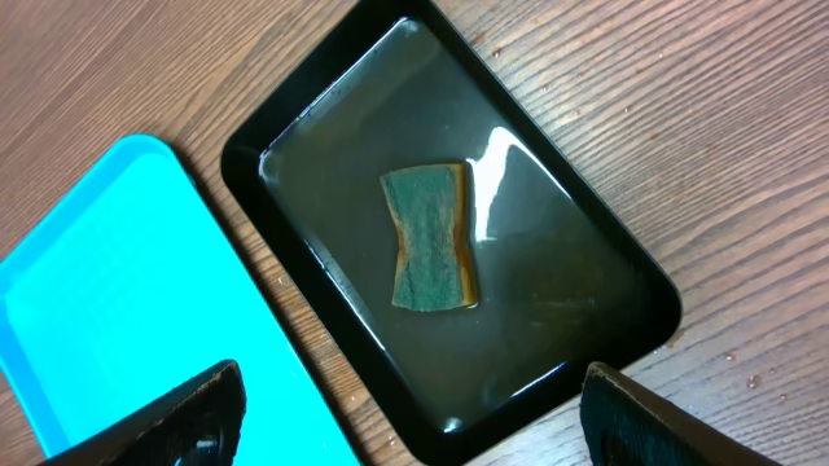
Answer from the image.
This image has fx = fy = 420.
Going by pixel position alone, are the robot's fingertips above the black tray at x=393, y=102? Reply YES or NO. NO
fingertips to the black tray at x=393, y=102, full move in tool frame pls 14 millimetres to the left, then 30 millimetres up, then 237 millimetres forward
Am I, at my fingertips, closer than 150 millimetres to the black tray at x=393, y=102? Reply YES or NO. NO
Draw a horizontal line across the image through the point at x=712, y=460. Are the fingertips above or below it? above
